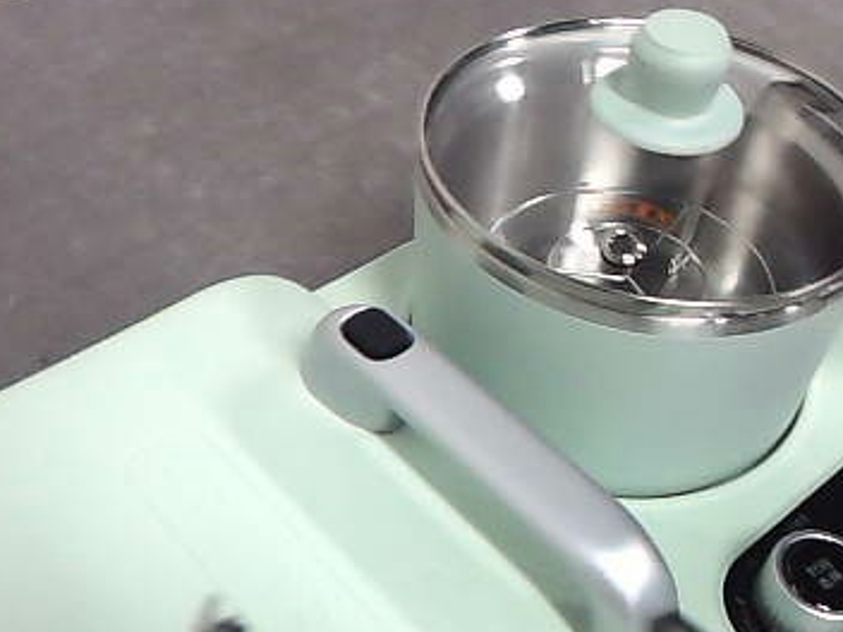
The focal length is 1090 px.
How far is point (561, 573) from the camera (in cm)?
29.9
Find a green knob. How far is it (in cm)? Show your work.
Pixel: (666, 101)
Endpoints: (638, 145), (727, 32)
Size in pixels = sqrt((727 - 638)^2 + (145 - 32)^2) = 144 px
Physical size: about 4.2 cm
Distance = focal length * physical size / size in pixels = 1090 * 4.2 / 144 = 31.8 cm
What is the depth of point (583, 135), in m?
0.409
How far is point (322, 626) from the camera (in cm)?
29.8
